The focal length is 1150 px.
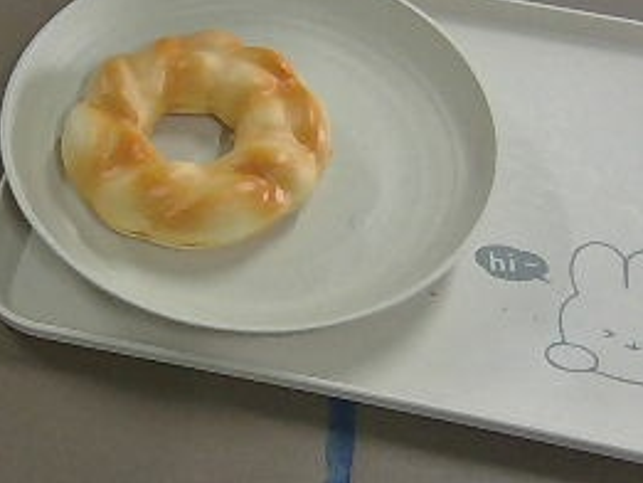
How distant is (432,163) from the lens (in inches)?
18.80

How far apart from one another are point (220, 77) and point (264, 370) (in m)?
0.127

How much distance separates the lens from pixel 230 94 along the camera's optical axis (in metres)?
0.459

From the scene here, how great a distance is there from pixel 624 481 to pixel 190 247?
0.174m

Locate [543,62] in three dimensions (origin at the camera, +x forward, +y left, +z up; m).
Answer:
(0.533, -0.100, 0.082)

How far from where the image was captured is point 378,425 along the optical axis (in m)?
0.415

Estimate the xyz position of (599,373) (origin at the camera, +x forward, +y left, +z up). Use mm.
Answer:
(438, -101, -48)

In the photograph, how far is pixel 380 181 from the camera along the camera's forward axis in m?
0.472

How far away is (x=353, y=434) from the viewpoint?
41.1 centimetres

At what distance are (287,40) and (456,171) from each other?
0.331 ft

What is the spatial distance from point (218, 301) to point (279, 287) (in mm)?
25

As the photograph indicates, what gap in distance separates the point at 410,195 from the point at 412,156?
0.82 inches

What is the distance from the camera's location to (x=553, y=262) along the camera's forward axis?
1.527 feet

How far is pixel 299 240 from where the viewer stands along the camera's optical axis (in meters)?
0.448

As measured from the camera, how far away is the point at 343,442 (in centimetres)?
40.9

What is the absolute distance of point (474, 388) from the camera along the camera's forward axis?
426 mm

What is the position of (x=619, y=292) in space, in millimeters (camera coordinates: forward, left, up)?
(461, -114, -19)
